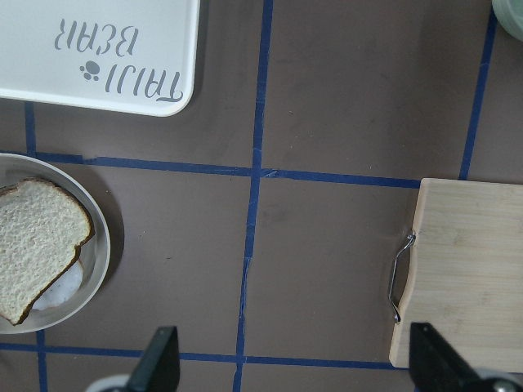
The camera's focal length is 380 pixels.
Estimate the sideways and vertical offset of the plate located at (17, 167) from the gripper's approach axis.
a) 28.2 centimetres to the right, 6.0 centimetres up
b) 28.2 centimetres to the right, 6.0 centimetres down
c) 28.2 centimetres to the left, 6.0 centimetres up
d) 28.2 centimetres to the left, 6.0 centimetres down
c)
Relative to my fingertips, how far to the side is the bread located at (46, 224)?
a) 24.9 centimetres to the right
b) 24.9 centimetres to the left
b)
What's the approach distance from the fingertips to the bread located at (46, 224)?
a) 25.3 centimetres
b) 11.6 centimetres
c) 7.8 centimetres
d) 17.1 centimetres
a)
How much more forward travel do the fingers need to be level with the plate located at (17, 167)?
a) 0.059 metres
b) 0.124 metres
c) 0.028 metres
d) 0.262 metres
d)
